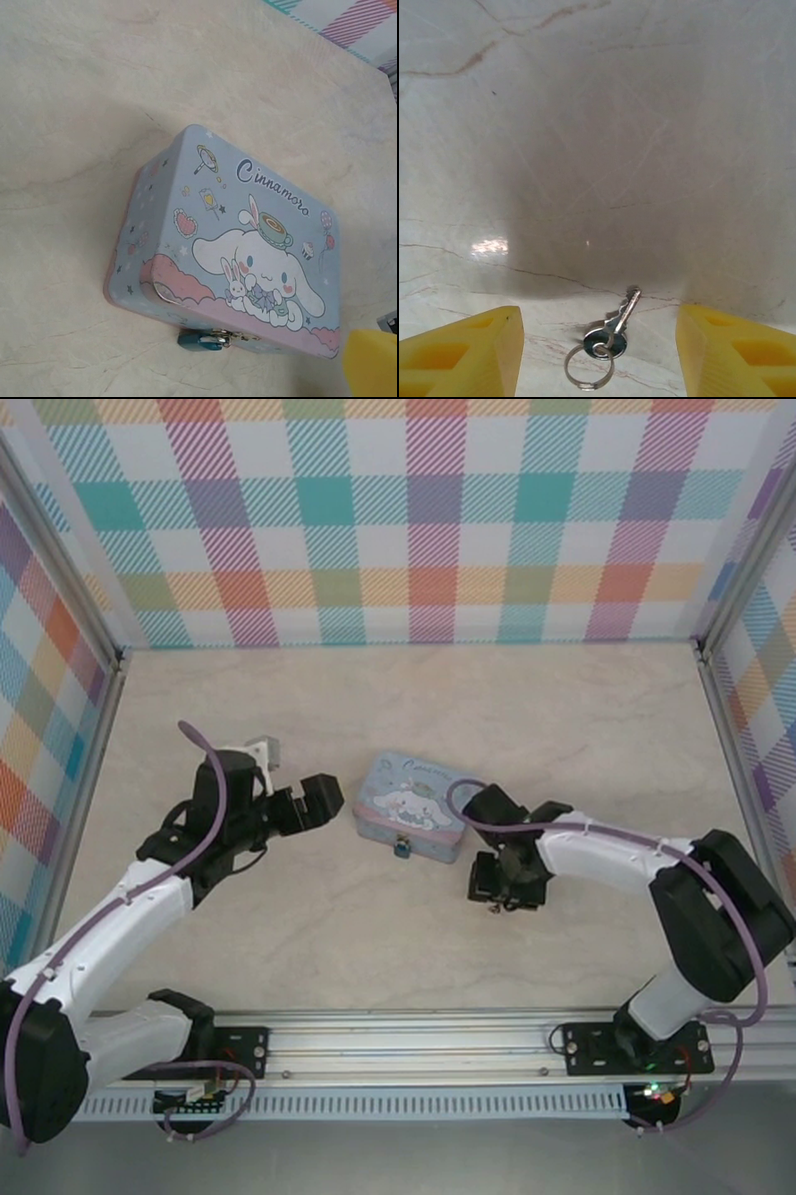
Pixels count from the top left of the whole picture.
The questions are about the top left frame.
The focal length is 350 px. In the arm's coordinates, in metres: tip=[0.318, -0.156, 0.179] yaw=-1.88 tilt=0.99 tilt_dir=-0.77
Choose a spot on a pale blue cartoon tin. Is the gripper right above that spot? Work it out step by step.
Pale blue cartoon tin: at (241, 232)
Where the gripper would land: (22, 356)
Gap right in the picture ≈ 0.118 m
Gap up in the picture ≈ 0.079 m
Picture right, in the arm's axes = (cos(yaw), sin(yaw)) = (cos(-1.88), sin(-1.88)) = (-0.304, -0.953)
Picture up, in the arm's axes = (-sin(yaw), cos(yaw)) = (0.953, -0.304)
Move = gap right × picture right + gap up × picture up = 0.118 × (-0.304, -0.953) + 0.079 × (0.953, -0.304) = (0.039, -0.136) m
Target = tip + move = (0.318, -0.156) + (0.039, -0.136) = (0.357, -0.292) m
Distance to move = √(0.039² + (-0.136)²) = 0.141 m
Lined up (within 0.02 m)? 0.141 ≥ 0.02, so no
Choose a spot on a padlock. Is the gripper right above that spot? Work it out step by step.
Padlock: at (204, 339)
Where the gripper would land: (22, 356)
Gap right in the picture ≈ 0.119 m
Gap up in the picture ≈ 0.011 m
Picture right, in the arm's axes = (cos(yaw), sin(yaw)) = (cos(-1.88), sin(-1.88)) = (-0.304, -0.953)
Picture up, in the arm's axes = (-sin(yaw), cos(yaw)) = (0.953, -0.304)
Move = gap right × picture right + gap up × picture up = 0.119 × (-0.304, -0.953) + 0.011 × (0.953, -0.304) = (-0.026, -0.117) m
Target = tip + move = (0.318, -0.156) + (-0.026, -0.117) = (0.292, -0.273) m
Distance to move = √((-0.026)² + (-0.117)²) = 0.120 m
Lined up (within 0.02 m)? 0.120 ≥ 0.02, so no
